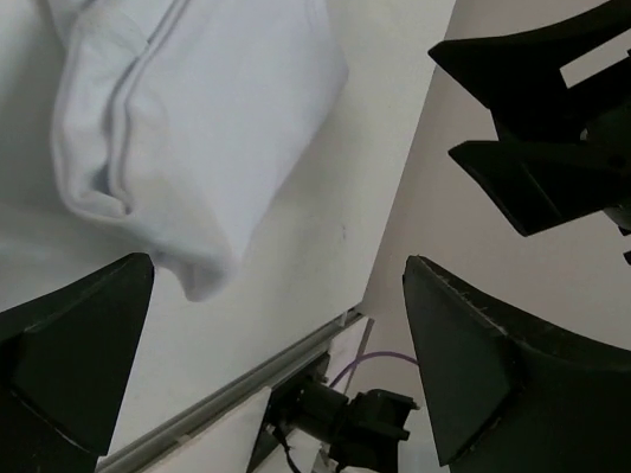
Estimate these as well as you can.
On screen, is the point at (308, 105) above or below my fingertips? Above.
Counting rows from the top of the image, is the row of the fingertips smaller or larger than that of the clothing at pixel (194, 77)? Larger.
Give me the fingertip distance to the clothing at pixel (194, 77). 10.3 cm.
